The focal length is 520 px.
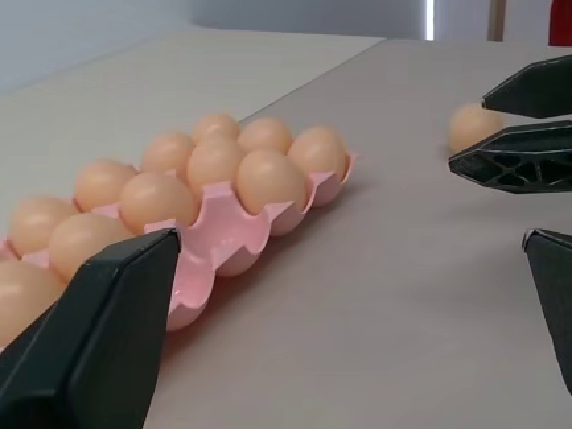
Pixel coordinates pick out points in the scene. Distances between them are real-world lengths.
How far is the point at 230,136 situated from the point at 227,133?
0.035 m

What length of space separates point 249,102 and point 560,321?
486 millimetres

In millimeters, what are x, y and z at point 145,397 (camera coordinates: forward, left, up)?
(81, 22, -29)

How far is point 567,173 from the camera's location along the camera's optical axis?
0.624 feet

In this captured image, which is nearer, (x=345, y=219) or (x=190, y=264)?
(x=190, y=264)

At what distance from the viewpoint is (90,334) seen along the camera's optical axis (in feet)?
0.216

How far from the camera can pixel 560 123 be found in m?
0.198

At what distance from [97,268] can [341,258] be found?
0.743ft

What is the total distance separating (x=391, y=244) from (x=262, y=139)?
116 mm

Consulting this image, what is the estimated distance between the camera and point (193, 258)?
0.883ft

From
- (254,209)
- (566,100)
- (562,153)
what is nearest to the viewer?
(562,153)

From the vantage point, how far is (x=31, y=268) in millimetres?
242

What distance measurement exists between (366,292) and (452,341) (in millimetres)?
52

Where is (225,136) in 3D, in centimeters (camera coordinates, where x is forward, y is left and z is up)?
(33.7, 3.9, 5.0)

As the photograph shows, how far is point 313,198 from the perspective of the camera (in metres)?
0.307

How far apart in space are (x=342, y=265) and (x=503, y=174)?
0.111 meters

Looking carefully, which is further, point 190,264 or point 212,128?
point 212,128

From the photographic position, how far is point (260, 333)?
249 millimetres

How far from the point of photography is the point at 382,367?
0.221 metres

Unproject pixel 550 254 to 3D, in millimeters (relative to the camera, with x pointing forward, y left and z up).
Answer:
(92, -48, -7)

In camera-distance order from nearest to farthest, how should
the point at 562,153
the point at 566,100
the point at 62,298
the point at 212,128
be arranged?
the point at 62,298 → the point at 562,153 → the point at 566,100 → the point at 212,128

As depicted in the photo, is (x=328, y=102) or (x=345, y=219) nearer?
(x=345, y=219)

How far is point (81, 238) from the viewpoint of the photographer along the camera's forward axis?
0.837ft
